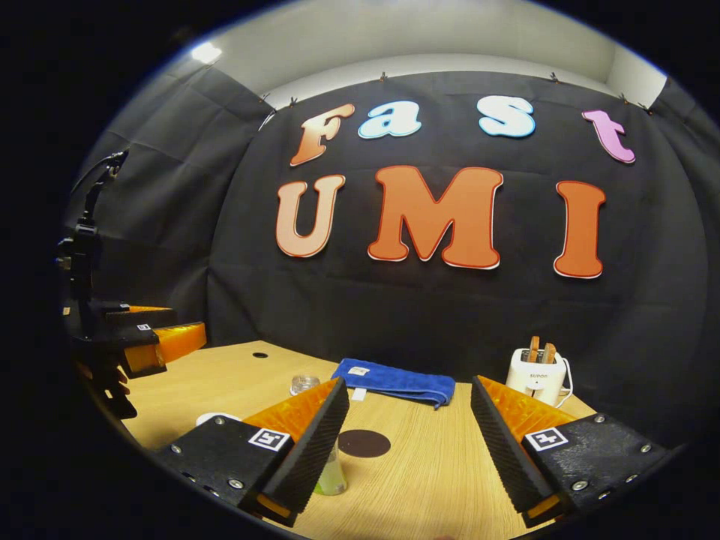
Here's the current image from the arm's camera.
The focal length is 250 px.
pixel x=472, y=157 distance from lens (centimeters)	55.4
pixel x=295, y=311 distance to camera (centimeters)	79.1
range to pixel x=289, y=308 (centimeters)	80.2
camera range gap pixel x=223, y=229 over pixel x=257, y=390 (centimeters)	48.3
further back: pixel x=538, y=230 or pixel x=346, y=241	pixel x=346, y=241
